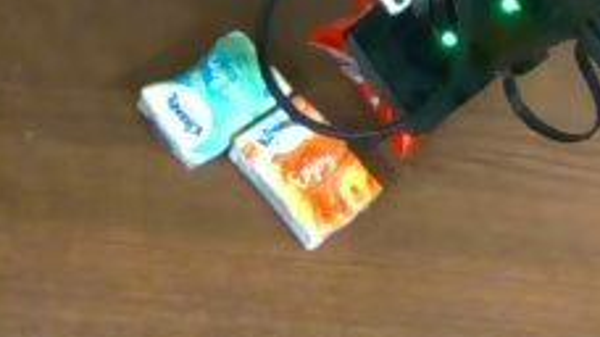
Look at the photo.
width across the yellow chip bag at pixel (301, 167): 53 mm.
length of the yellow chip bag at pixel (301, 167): 75 mm.
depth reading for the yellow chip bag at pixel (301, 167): 483 mm.
